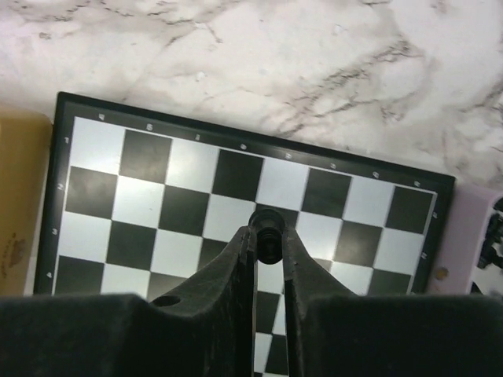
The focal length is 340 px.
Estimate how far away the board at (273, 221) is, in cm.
24.0
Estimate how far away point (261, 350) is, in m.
0.255
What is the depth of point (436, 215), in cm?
25.1
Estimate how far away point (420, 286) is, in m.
0.259
